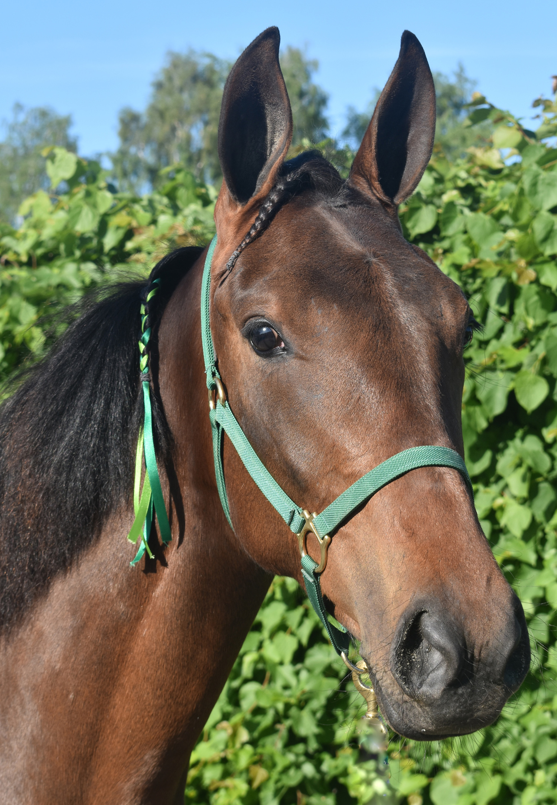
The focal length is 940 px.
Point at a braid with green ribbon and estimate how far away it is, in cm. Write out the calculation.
Pixel: (147, 450)
Endpoints: (147, 288), (149, 556)
Apparent size = √((149 − 147)² + (556 − 288)²) = 268 px
True size ≈ 26.1 cm
Distance from the camera = focal length × true size ÷ apparent size = 940 × 26.1 ÷ 268 = 91.5 cm
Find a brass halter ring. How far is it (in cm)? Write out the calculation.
Pixel: (320, 540)
Endpoints: (304, 509), (322, 572)
Apparent size = √((322 − 304)² + (572 − 509)²) = 66 px
True size ≈ 5.9 cm
Distance from the camera = focal length × true size ÷ apparent size = 940 × 5.9 ÷ 66 = 84.0 cm
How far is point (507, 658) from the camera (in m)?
0.73
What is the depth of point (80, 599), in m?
0.93
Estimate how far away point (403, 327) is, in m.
0.83
